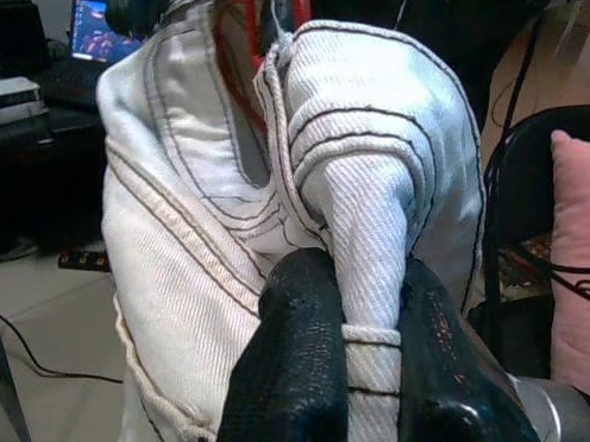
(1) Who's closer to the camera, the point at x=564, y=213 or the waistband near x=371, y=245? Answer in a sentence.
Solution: In the comparison between the point at x=564, y=213 and the waistband near x=371, y=245, the closer to the camera is the waistband near x=371, y=245.
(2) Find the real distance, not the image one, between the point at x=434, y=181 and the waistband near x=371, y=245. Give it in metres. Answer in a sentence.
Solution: The distance separating the point at x=434, y=181 and the waistband near x=371, y=245 is roughly 0.025 metres.
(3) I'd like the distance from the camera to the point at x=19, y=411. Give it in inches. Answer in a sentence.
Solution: The point at x=19, y=411 lies at roughly 38.4 inches from the camera.
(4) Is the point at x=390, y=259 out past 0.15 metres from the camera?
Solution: Nope.
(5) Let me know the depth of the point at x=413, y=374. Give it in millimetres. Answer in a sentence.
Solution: From where the picture was taken, the point at x=413, y=374 is about 61 millimetres away.
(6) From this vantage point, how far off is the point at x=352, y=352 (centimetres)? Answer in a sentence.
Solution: The camera is separated from the point at x=352, y=352 by 6.5 centimetres.
